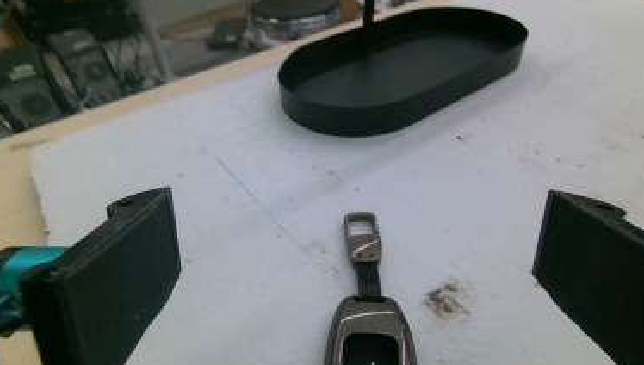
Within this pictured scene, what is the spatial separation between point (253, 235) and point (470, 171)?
166mm

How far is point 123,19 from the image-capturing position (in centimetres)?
227.5

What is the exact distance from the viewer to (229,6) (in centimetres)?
191.4

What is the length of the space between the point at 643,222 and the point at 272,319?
236mm

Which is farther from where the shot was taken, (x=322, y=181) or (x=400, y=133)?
(x=400, y=133)

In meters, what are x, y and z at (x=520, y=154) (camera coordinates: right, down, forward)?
(0.156, -0.022, 0.293)

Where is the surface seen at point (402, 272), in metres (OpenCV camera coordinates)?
(0.047, 0.053, 0.218)

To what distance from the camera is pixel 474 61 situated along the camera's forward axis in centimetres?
42.2

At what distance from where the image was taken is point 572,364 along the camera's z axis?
0.577 ft

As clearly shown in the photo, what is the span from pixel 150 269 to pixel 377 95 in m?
0.328

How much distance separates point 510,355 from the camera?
18.0cm

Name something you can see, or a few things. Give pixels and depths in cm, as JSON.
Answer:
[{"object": "key fob", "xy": [371, 345], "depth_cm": 17.2}, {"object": "tray", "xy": [402, 105], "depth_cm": 31.3}]

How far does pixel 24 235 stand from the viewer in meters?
0.275

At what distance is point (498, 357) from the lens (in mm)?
180

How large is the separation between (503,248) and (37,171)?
14.46 inches

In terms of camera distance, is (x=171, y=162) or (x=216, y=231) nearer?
(x=216, y=231)

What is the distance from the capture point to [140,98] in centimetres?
44.1

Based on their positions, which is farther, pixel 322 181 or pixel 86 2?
pixel 86 2
